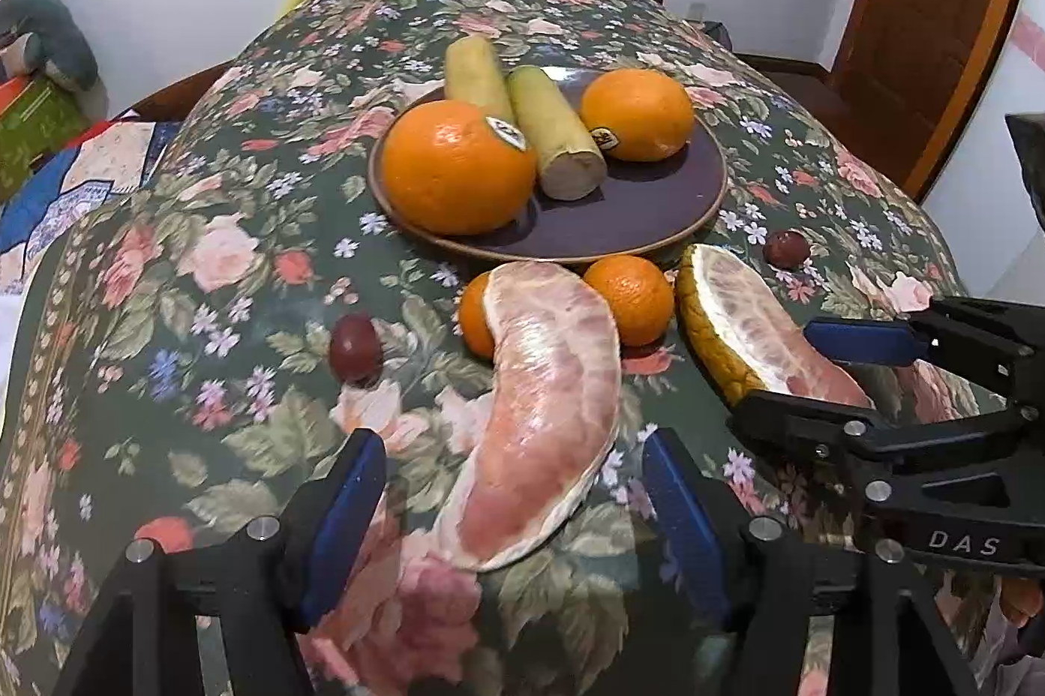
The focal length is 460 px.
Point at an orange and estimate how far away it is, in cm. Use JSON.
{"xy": [450, 178], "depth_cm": 16.9}
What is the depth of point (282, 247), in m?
0.198
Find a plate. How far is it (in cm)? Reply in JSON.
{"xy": [647, 208], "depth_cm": 21.8}
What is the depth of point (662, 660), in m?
0.101
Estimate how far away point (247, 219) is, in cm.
21.2
